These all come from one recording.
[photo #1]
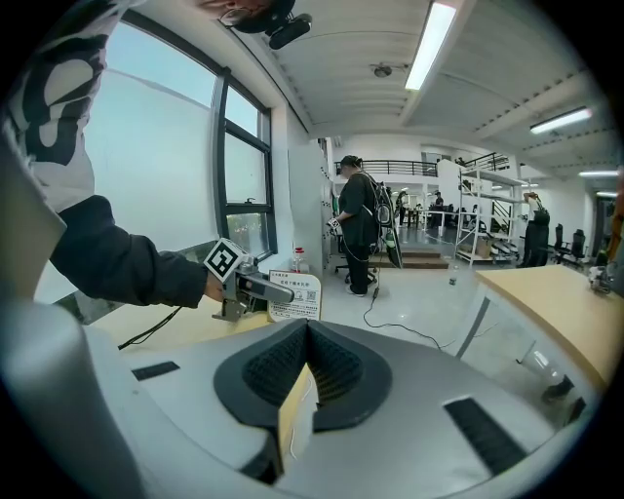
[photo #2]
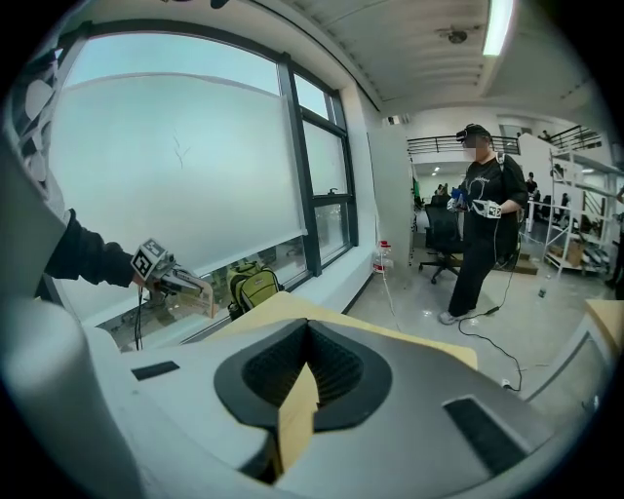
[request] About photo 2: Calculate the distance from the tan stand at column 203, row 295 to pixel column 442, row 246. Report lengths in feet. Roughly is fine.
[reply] approximately 7 ft
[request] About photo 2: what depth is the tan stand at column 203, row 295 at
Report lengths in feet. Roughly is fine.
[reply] approximately 1 ft
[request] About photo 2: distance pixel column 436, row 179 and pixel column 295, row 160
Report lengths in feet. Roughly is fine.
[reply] approximately 25 ft
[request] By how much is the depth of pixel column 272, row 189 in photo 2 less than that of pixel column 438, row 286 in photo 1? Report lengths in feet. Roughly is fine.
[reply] 2 ft
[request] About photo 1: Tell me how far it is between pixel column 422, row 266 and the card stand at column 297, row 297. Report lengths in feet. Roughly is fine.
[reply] approximately 9 ft
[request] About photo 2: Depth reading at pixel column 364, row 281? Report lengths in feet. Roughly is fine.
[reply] approximately 5 ft
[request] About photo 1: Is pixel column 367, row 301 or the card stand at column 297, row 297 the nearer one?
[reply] the card stand at column 297, row 297
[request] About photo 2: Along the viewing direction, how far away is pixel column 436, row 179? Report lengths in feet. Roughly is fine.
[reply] approximately 17 ft
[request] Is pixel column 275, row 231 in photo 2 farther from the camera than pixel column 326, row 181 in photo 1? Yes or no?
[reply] no
